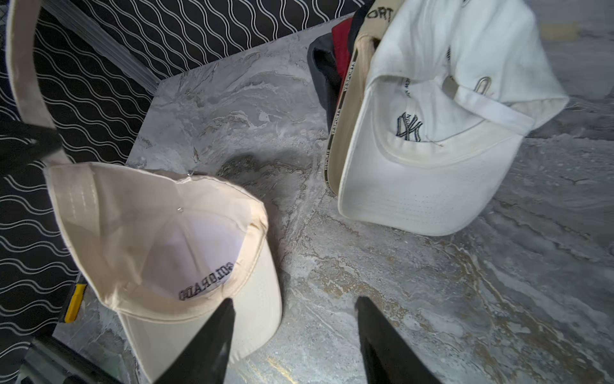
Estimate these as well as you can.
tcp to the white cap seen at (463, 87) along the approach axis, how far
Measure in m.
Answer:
0.200
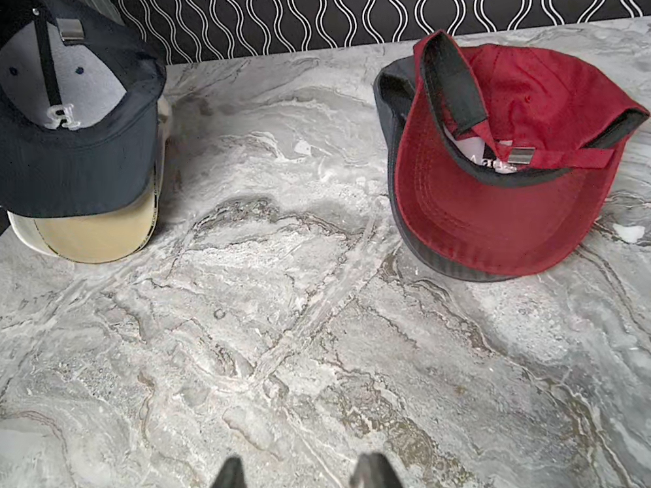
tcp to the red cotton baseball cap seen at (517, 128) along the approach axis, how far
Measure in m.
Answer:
0.365
